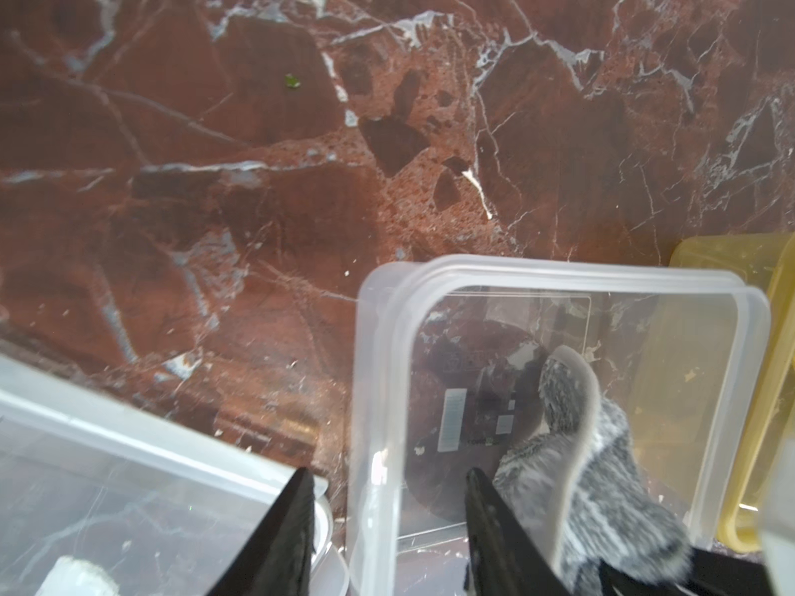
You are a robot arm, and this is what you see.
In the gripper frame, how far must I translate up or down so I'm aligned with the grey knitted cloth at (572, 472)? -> Down by 2.8 cm
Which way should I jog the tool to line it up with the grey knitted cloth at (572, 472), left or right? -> Right
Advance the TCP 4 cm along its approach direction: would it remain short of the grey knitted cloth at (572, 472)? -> No
